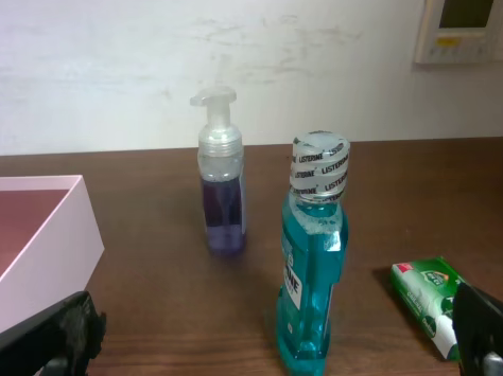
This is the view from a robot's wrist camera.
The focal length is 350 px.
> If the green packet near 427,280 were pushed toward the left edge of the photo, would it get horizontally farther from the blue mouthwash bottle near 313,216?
No.
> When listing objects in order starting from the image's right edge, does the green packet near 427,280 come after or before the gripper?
Before.
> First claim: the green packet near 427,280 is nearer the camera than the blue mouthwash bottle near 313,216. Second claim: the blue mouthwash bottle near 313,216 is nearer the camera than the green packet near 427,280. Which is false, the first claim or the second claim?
The first claim.
